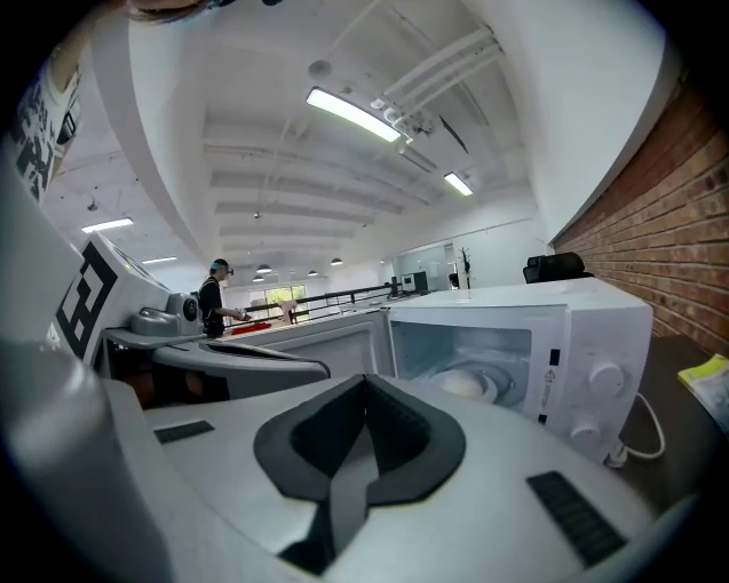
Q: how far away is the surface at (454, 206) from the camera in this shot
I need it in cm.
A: 414.9cm
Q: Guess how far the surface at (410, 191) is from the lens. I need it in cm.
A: 393.7cm
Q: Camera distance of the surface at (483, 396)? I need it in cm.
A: 26.5cm
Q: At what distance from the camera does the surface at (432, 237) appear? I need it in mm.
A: 4693mm
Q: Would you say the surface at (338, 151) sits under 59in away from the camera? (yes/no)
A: no
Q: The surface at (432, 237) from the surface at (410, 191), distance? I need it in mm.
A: 1464mm
